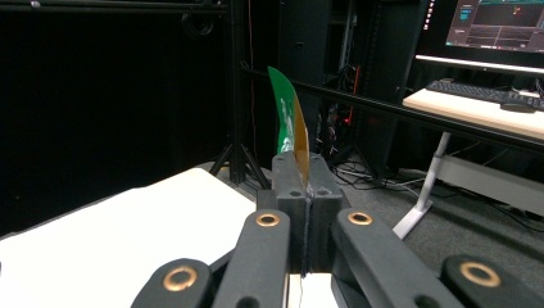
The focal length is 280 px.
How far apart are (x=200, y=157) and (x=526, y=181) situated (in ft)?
5.505

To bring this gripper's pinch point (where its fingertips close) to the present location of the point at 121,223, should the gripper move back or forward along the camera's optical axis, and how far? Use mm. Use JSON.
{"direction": "forward", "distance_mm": 430}

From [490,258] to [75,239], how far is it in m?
1.745

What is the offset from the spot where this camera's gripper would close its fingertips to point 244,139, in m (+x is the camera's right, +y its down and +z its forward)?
(-0.176, -0.096, 1.605)

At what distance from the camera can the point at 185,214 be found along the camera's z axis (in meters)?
0.580

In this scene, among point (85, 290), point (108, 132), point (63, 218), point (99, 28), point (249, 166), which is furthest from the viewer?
point (249, 166)

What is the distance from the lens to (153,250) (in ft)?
1.617

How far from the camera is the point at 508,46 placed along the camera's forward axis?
3.822 feet

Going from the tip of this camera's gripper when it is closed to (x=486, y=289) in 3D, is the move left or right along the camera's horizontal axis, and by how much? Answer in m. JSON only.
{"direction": "right", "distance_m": 0.029}

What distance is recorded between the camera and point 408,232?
1.509 m

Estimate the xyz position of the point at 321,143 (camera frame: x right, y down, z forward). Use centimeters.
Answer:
(33.4, -7.2, 187.7)

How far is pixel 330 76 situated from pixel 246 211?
1.556m

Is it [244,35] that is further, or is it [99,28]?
[244,35]

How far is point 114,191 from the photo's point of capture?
1408 mm

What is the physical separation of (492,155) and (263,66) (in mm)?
1405

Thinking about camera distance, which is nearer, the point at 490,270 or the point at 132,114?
the point at 490,270

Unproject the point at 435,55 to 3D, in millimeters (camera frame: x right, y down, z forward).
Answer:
(789, -472, 1333)

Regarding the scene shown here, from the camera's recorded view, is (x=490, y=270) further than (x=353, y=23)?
No

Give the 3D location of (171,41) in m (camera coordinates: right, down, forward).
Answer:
(-0.466, -0.521, 1.290)

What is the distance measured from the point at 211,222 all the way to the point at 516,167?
179.8cm

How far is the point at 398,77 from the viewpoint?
144.4 centimetres

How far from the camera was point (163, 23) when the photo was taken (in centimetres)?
123.4

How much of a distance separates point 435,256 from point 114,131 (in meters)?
1.664

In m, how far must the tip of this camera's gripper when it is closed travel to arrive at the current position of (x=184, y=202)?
0.551

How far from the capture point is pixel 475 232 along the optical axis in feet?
5.078

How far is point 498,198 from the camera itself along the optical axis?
1.376 m

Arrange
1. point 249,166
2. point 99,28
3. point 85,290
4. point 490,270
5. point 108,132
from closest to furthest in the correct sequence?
point 490,270, point 85,290, point 99,28, point 108,132, point 249,166
